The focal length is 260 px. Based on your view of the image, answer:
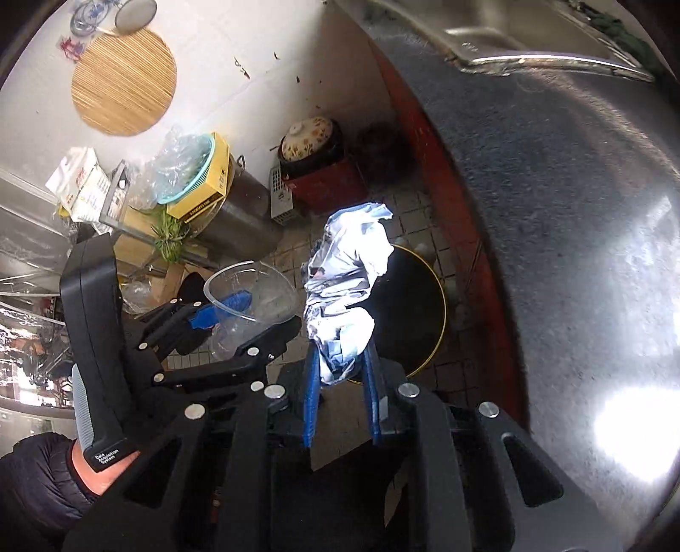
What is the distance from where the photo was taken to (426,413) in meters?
0.066

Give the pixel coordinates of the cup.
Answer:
[251,297]

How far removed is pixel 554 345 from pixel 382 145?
94.0 cm

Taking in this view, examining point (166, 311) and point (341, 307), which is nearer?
point (341, 307)

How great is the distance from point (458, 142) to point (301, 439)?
197 millimetres

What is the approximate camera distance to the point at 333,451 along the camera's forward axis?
85.4cm

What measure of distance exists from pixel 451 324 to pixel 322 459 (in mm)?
729

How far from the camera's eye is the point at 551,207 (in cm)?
12.2

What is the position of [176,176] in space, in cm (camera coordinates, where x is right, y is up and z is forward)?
(-54.6, 33.3, 69.0)

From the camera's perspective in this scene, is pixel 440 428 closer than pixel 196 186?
Yes

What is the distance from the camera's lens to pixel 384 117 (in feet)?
3.073

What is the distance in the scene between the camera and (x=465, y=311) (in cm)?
80.6

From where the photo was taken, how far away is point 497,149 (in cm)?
14.5

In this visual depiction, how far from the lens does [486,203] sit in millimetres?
141

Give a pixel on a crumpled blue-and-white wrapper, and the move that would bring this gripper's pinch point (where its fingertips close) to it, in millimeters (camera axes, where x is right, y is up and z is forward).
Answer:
[344, 280], offset (0, 35, -16)

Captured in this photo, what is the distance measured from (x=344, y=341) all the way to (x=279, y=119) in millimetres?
1053

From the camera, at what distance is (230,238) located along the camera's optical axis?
101.2 cm

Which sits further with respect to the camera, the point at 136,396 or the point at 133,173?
the point at 133,173

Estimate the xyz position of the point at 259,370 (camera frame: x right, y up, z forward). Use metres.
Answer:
(-0.046, -0.052, 0.135)
